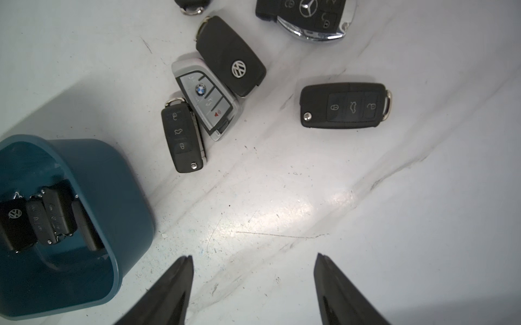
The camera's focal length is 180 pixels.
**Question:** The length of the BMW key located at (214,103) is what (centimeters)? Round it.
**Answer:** roughly 7 centimetres

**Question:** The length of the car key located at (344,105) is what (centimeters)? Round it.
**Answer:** roughly 7 centimetres

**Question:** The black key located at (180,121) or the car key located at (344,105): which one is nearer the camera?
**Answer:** the car key

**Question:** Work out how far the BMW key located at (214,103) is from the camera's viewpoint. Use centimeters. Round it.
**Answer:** roughly 16 centimetres

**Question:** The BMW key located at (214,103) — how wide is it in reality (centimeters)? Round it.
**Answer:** roughly 4 centimetres

